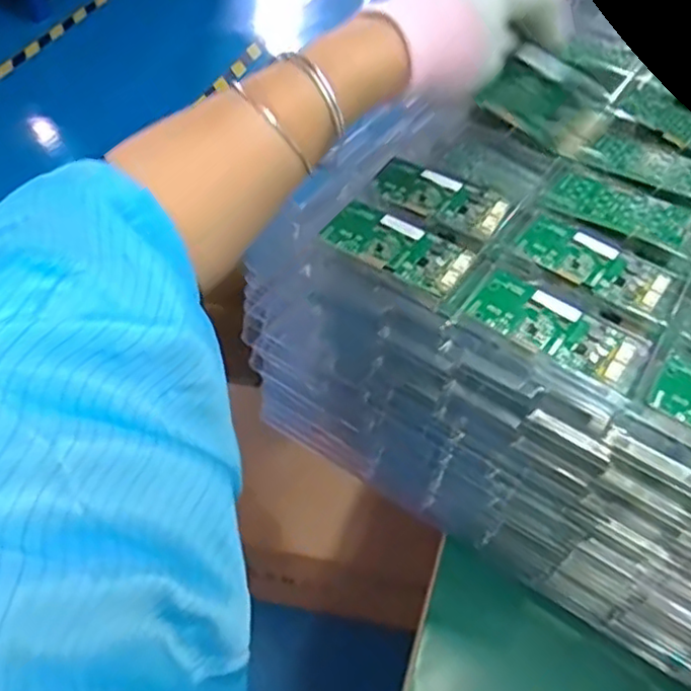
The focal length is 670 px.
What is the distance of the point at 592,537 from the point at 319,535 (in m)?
0.656

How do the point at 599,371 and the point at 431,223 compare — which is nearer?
the point at 599,371

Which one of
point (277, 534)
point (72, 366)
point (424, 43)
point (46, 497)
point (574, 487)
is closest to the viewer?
point (46, 497)

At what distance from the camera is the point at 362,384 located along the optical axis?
1.503ft

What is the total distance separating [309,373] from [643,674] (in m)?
0.320

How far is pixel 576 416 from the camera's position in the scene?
365mm

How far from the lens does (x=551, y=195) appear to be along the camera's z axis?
1.554ft

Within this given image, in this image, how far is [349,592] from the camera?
106.6 centimetres

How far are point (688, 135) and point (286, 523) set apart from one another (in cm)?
78.8

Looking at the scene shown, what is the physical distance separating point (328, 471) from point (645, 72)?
70.8 centimetres

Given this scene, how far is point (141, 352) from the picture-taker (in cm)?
24.7

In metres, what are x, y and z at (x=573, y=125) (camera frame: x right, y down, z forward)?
(0.149, -0.144, 0.435)

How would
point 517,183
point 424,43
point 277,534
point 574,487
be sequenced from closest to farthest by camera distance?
point 424,43 < point 574,487 < point 517,183 < point 277,534

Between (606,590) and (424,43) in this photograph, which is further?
(606,590)

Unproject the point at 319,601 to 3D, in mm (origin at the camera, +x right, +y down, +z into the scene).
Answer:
(-43, 426, 1108)

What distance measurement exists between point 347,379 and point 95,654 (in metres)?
0.297

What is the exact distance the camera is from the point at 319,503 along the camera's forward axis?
3.434ft

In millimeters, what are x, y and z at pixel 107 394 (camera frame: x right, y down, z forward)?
(-87, 18, 243)

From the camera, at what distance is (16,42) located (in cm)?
228.4

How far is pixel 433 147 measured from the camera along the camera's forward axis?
548 mm

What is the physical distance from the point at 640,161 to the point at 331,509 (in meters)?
0.694

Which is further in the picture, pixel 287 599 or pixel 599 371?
pixel 287 599

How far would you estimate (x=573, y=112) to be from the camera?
1.423 ft
